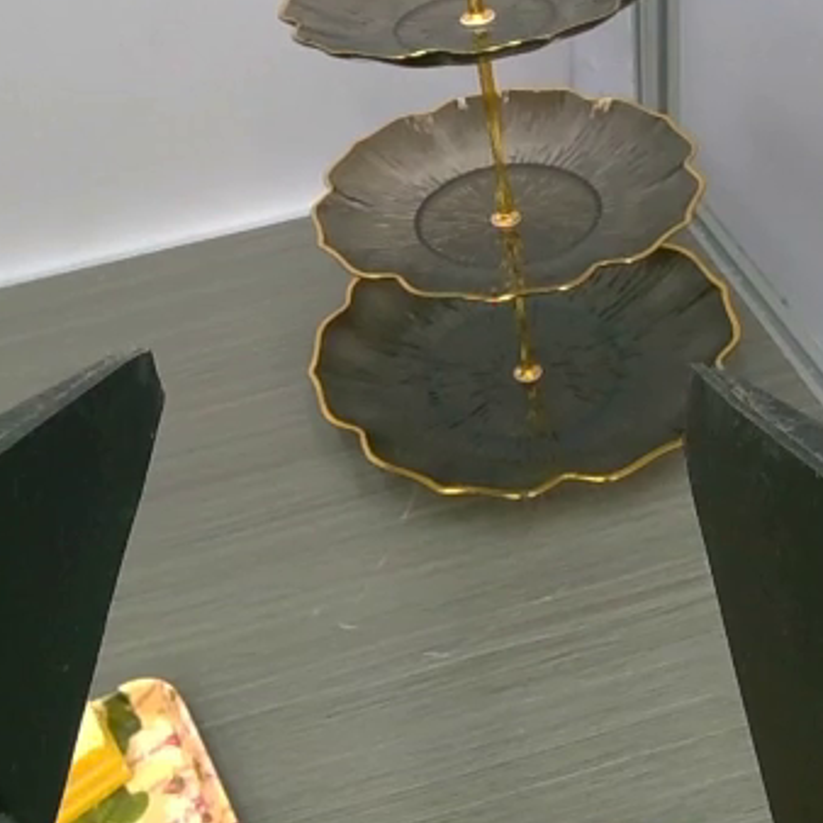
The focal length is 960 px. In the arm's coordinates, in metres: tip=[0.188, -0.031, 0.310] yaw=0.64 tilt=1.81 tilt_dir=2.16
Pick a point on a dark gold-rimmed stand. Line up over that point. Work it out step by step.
Dark gold-rimmed stand: pixel (517, 334)
Spot straight below the gripper: below the image
Error right in the image ≈ 0.008 m
Error up in the image ≈ 0.349 m
Image right, in the arm's axes = (cos(yaw), sin(yaw)) = (cos(0.64), sin(0.64)) = (0.802, 0.597)
Image up, in the arm's axes = (-sin(yaw), cos(yaw)) = (-0.597, 0.802)
Move = error right · image right + error up · image up = 0.008 · (0.802, 0.597) + 0.349 · (-0.597, 0.802) = (-0.202, 0.285) m
Goal = tip + move = (0.188, -0.031) + (-0.202, 0.285) = (-0.014, 0.254) m
Length of the move = √((-0.202)² + 0.285²) = 0.349 m
Lined up already (within 0.02 m)? 0.349 ≥ 0.02, so no
